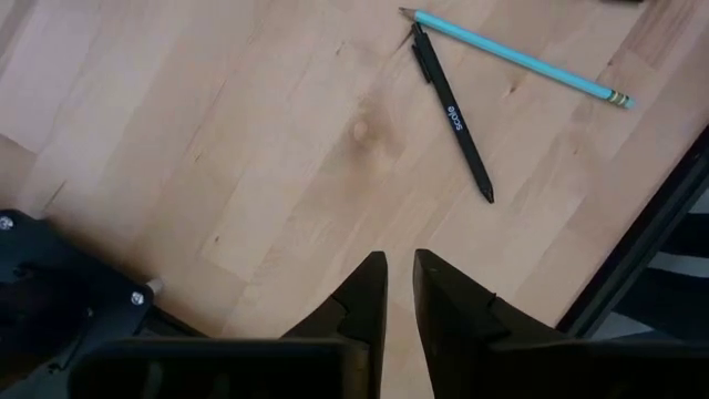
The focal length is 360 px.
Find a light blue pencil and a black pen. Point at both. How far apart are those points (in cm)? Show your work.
Light blue pencil: at (417, 16), depth ≈ 26.1 cm
Black pen: at (424, 53), depth ≈ 26.3 cm
Offset across the image ≈ 2.7 cm
Depth offset = 26.3 − 26.1 = 0.2 cm
Total distance = √(offset across the image² + depth offset²) = √(2.7² + 0.2²) = 2.7 cm
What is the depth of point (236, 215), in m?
0.284
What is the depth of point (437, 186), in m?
0.283
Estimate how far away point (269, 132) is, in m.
0.275
